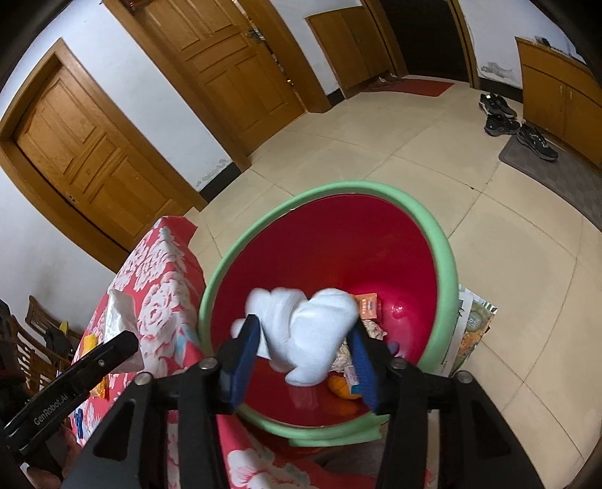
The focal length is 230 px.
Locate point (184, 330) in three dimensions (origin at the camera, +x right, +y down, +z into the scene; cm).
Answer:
(-10.8, 6.4, 18.7)

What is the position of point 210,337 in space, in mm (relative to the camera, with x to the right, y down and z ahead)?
(-95, 79, 218)

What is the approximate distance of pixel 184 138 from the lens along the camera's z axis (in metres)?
1.28

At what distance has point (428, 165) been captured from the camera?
882 millimetres

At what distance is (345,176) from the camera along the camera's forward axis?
1093 mm

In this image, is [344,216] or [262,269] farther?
[262,269]

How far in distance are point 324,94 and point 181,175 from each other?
135.5 centimetres

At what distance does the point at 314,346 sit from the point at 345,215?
6.99 inches

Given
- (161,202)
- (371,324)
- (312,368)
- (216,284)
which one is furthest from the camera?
(161,202)

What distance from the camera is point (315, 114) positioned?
1.75 metres

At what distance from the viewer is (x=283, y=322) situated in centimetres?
11.4

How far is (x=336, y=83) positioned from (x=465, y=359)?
2.18 meters

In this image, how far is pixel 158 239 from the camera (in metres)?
0.35

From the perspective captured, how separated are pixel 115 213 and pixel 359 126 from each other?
2024 millimetres

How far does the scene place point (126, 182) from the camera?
137.1 cm

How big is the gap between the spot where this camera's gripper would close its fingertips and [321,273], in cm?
22.0

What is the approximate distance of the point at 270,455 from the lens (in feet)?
0.45

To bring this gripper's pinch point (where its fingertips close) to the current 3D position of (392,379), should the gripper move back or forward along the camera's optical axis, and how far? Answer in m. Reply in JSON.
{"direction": "back", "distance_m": 0.057}

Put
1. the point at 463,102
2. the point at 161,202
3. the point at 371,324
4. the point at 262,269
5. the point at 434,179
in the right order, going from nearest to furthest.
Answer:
the point at 262,269, the point at 371,324, the point at 434,179, the point at 463,102, the point at 161,202

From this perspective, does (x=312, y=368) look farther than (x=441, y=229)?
No

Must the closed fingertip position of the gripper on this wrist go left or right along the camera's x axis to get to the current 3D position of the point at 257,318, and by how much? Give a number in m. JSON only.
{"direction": "left", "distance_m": 0.024}

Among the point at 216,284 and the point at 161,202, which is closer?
the point at 216,284

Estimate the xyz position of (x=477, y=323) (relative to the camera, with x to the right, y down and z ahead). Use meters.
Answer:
(0.291, 0.102, 0.291)

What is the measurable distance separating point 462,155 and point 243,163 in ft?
4.88

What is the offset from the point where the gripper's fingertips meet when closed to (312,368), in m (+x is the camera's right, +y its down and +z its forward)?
(0.004, 0.017, -0.022)

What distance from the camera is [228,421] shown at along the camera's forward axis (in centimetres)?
12.4

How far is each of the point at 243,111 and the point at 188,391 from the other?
2.06 m
